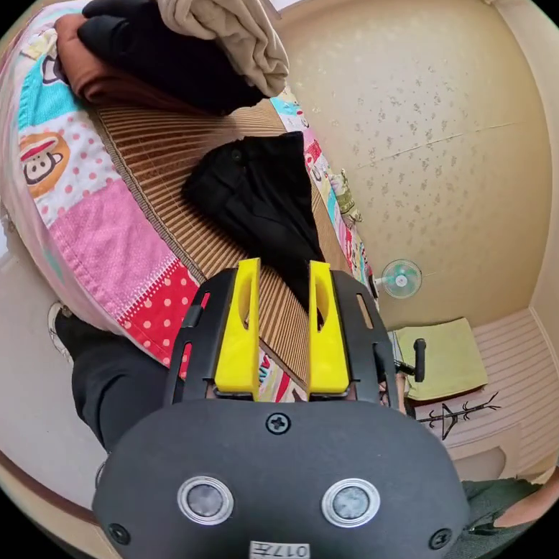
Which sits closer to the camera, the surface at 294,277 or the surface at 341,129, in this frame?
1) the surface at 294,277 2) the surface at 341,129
1) the surface at 294,277
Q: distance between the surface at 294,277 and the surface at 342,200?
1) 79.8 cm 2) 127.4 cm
2) 127.4 cm
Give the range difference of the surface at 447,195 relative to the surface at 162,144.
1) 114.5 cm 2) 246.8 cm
1) 114.5 cm
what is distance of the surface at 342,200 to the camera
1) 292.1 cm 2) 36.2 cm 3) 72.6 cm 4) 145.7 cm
4) 145.7 cm
